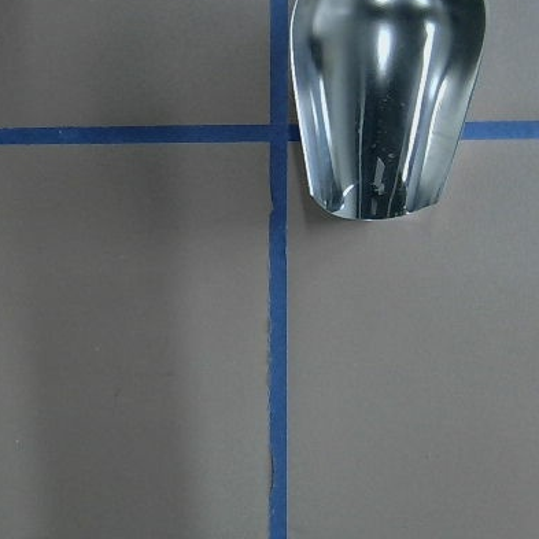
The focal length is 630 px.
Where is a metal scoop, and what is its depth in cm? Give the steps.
Position in the image: (388, 14)
Opposite edges: (291, 50), (480, 50)
Size in pixels = 480 - 291 = 189 px
Actual size ≈ 9.9 cm
Depth = focal length · actual size / size in pixels = 630 · 9.9 / 189 = 33.0 cm
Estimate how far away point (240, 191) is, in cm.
37.0
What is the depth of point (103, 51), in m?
0.375
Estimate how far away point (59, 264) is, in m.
0.377
